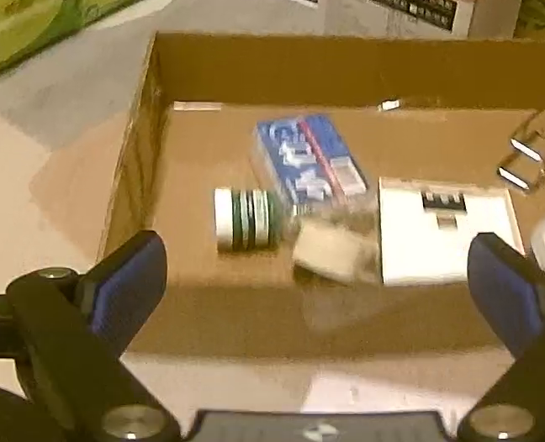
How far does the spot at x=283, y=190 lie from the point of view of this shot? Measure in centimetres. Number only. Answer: 35.3
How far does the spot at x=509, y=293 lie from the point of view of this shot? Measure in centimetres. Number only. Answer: 11.4
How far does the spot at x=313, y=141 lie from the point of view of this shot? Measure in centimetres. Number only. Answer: 37.9
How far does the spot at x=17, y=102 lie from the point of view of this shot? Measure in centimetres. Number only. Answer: 44.8
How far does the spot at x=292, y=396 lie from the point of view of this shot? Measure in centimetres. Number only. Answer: 29.7
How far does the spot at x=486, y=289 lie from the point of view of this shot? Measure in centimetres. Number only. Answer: 13.0
